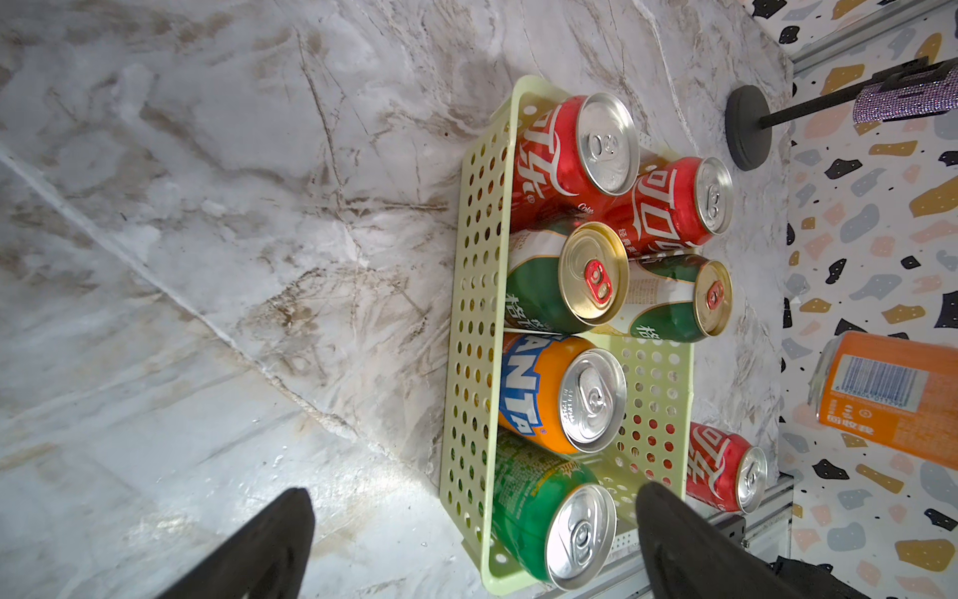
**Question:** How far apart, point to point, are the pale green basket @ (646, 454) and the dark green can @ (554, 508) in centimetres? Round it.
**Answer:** Just about 19cm.

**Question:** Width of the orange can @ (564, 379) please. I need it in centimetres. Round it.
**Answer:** Just about 7cm.

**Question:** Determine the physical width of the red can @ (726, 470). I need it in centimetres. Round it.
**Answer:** My estimate is 7cm.

